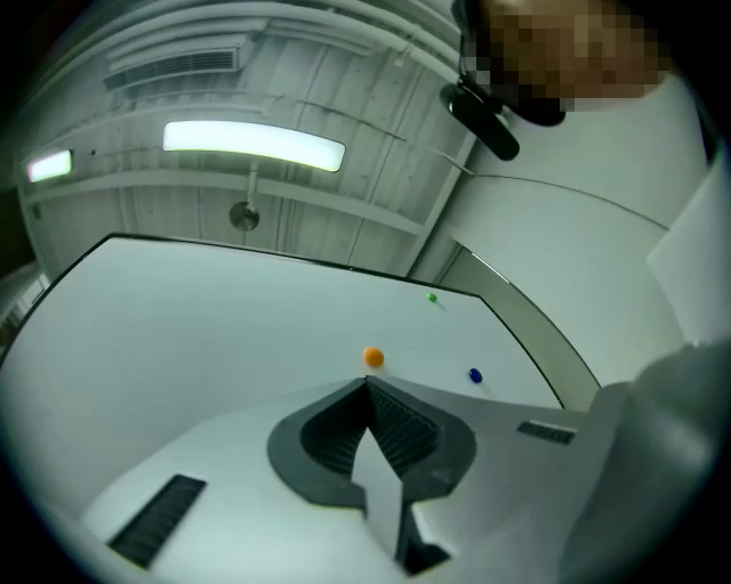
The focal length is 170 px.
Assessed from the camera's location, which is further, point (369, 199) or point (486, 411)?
point (369, 199)

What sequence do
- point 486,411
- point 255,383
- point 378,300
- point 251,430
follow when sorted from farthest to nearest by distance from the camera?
point 378,300 → point 486,411 → point 255,383 → point 251,430

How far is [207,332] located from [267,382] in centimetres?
10.2

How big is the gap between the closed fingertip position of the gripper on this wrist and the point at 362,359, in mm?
122

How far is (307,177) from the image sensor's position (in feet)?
3.884

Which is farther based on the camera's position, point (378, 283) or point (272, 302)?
point (378, 283)

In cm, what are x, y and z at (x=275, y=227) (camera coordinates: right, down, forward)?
(-79.5, -57.0, 137.8)

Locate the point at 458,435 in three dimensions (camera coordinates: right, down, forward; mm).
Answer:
(33, 51, 46)

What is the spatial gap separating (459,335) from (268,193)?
4.961 feet

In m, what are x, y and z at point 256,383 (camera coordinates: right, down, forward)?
(-0.113, 0.096, 0.148)

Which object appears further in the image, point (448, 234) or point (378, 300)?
point (448, 234)

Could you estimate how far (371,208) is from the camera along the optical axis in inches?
56.42

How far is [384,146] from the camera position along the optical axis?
1172 millimetres

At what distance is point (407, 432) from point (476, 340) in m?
0.397

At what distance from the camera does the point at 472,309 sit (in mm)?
503

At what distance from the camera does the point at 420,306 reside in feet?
1.311

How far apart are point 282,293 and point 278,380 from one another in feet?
0.485

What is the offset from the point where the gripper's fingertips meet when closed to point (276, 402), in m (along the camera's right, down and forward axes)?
(-0.096, 0.057, 0.033)

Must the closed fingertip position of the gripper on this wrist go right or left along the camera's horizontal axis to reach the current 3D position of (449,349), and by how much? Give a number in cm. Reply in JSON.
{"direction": "right", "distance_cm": 15.6}

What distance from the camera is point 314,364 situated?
0.637ft

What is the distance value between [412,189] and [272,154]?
1.234 m

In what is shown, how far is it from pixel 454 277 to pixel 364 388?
1869 millimetres

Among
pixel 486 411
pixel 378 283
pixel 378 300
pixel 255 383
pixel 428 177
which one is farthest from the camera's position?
pixel 428 177

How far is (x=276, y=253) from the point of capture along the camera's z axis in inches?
14.13

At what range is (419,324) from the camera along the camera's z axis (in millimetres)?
338

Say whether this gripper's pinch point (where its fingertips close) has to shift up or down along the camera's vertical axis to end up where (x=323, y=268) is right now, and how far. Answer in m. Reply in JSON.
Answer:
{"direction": "up", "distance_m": 0.105}

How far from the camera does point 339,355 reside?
218 mm
